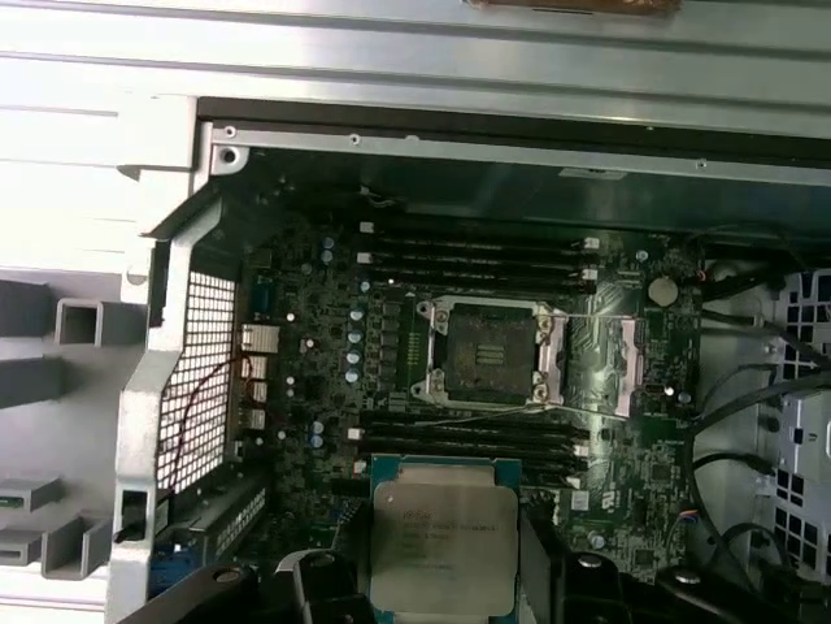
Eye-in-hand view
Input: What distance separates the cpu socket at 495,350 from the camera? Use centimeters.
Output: around 34.9 centimeters
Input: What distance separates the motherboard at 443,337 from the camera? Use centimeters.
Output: around 35.0 centimeters
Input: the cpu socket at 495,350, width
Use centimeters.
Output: around 8.6 centimeters
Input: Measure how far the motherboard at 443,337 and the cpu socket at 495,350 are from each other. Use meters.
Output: around 0.036 meters
